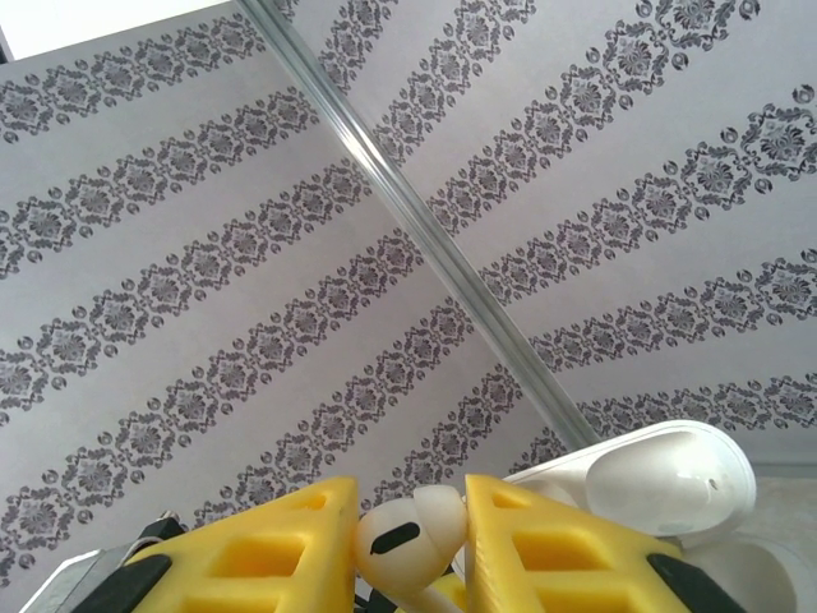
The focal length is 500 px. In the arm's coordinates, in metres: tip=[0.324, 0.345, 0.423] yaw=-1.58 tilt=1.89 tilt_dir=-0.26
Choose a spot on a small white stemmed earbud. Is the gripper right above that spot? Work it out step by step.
Small white stemmed earbud: at (410, 539)
Where the gripper would land: (412, 501)
Offset right in the image ~ -0.003 m
Offset up in the image ~ -0.007 m
Image right, in the arm's axes = (cos(yaw), sin(yaw)) = (cos(-1.58), sin(-1.58)) = (-0.009, -1.000)
Image up, in the arm's axes = (-sin(yaw), cos(yaw)) = (1.000, -0.009)
Move = offset right * image right + offset up * image up = -0.003 * (-0.009, -1.000) + (-0.007) * (1.000, -0.009) = (-0.007, 0.003) m
Goal = tip + move = (0.324, 0.345) + (-0.007, 0.003) = (0.317, 0.348) m
Length of the move = sqrt((-0.007)**2 + 0.003**2) = 0.008 m
Lined up (within 0.02 m)? 0.008 < 0.02, so yes
